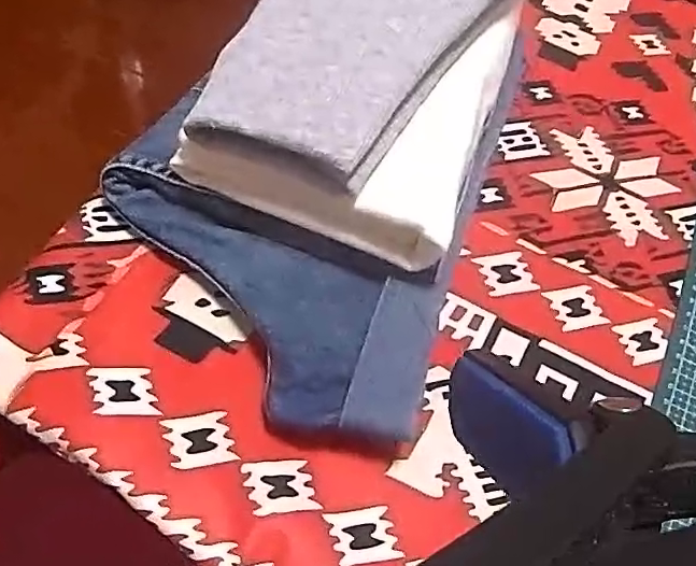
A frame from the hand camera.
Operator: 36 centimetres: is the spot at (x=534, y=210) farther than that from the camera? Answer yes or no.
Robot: Yes.
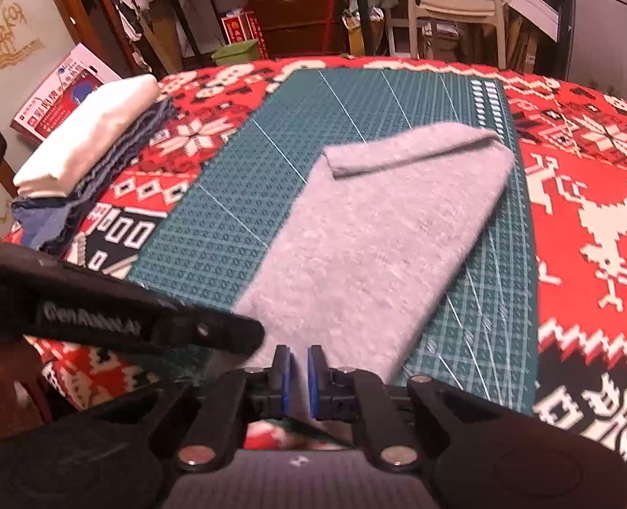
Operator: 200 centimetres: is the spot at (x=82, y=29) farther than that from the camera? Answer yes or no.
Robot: No.
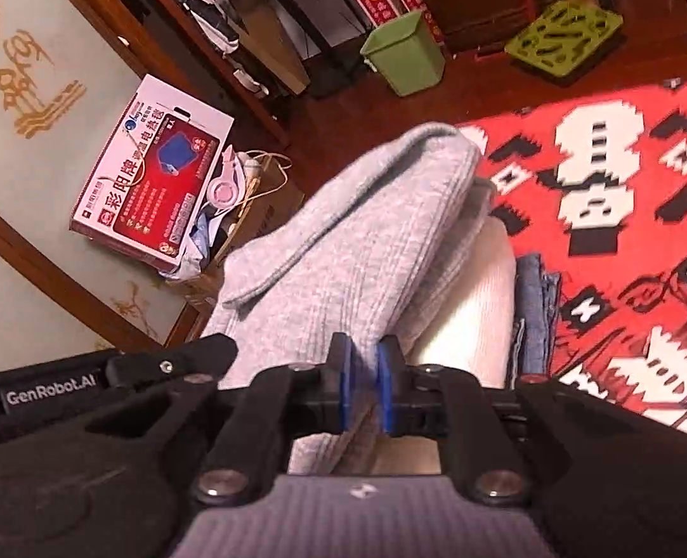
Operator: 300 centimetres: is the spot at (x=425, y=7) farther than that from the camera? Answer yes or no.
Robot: No.
